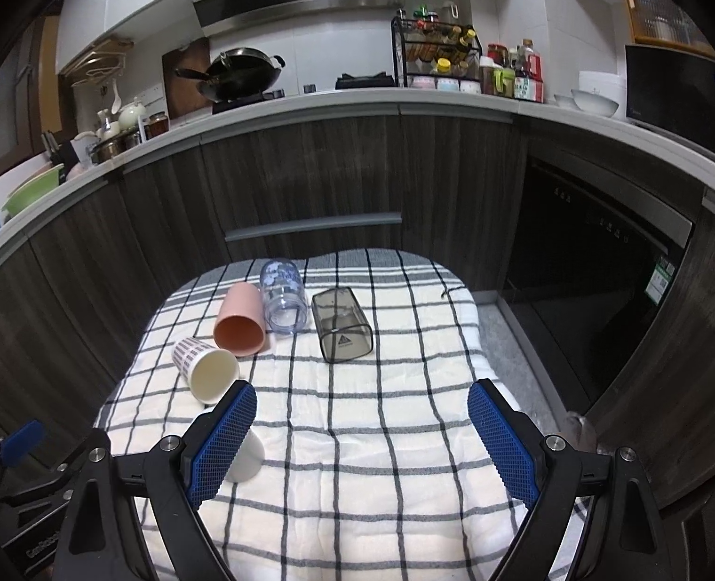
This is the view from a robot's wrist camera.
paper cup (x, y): (207, 368)
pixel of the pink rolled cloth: Not in frame.
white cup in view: Yes.
